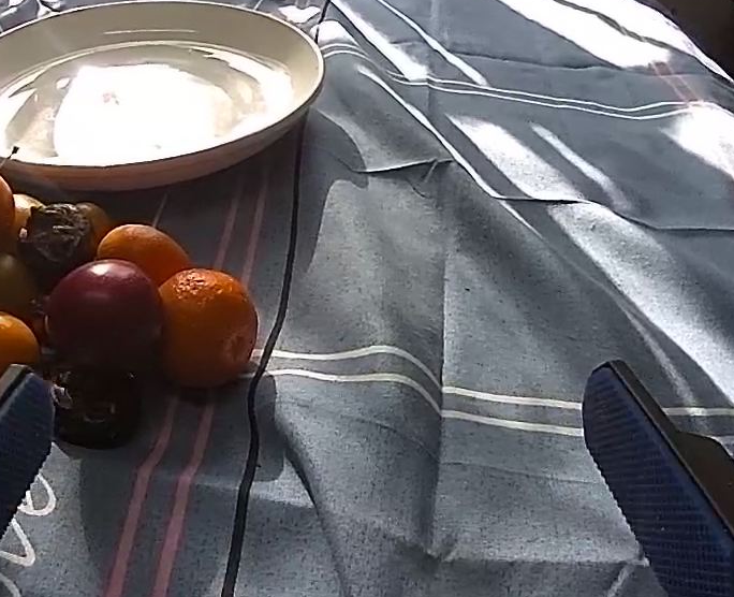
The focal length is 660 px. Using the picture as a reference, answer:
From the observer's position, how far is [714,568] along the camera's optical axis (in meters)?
0.071

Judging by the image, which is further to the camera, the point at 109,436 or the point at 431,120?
the point at 431,120

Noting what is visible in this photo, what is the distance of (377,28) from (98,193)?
334 millimetres

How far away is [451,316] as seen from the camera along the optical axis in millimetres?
298

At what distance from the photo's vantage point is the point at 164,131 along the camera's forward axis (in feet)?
1.244

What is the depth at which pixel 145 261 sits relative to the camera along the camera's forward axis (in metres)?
0.256

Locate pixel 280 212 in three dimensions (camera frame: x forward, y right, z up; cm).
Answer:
(34.5, -4.5, 4.5)

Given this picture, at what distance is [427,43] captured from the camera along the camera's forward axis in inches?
21.48

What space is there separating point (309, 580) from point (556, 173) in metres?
0.297

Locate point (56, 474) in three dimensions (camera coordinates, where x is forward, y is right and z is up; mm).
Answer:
(202, -103, -63)

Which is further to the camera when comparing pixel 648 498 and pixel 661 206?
pixel 661 206

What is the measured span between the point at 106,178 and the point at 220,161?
6.1 centimetres

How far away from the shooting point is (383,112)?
0.407 metres

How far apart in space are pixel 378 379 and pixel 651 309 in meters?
0.149

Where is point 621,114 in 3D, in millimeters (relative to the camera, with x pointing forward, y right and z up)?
(469, 199, 135)

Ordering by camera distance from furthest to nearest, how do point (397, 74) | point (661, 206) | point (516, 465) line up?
point (397, 74) > point (661, 206) > point (516, 465)

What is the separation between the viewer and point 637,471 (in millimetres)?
97

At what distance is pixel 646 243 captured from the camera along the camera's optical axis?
0.336 metres

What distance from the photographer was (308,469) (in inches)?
8.35

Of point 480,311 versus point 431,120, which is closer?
point 480,311

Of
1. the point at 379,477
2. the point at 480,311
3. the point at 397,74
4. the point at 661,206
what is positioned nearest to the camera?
the point at 379,477

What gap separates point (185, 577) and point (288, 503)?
4.2cm

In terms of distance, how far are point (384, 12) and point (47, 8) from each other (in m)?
0.333
